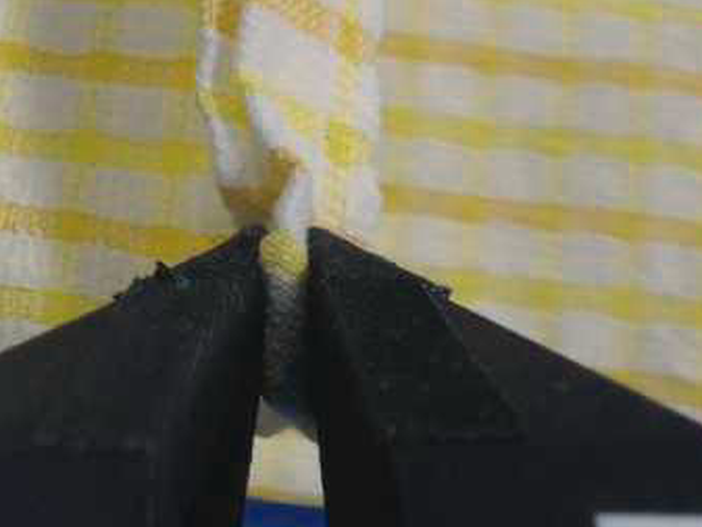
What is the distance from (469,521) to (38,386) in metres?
0.037

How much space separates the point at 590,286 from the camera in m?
0.225

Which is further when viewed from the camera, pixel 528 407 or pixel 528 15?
pixel 528 15

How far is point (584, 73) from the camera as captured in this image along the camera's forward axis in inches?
9.22

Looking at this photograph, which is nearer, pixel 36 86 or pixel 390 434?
pixel 390 434

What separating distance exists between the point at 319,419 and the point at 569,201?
0.102 meters

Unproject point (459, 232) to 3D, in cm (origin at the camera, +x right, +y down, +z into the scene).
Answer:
(1.8, -0.5, 22.5)

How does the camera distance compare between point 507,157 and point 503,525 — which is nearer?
point 503,525

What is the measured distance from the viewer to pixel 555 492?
0.080m

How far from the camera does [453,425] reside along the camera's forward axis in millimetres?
90

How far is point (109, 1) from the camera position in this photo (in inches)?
8.57

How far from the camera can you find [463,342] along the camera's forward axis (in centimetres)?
11.2

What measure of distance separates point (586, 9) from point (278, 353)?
124 mm

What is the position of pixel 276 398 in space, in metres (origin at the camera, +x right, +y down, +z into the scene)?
(-0.008, 0.014, 0.139)

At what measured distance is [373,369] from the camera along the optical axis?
4.00 inches

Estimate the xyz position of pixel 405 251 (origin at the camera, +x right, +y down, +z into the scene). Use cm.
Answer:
(0.9, -0.2, 22.2)

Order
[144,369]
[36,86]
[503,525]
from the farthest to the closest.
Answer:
1. [36,86]
2. [144,369]
3. [503,525]

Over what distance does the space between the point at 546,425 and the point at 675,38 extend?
163 mm

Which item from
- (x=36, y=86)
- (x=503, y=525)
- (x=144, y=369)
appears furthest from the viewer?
(x=36, y=86)

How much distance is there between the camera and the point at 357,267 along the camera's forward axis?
0.131 meters

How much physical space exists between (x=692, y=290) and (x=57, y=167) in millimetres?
108

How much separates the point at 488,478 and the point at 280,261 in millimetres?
57

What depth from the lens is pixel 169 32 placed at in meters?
0.216
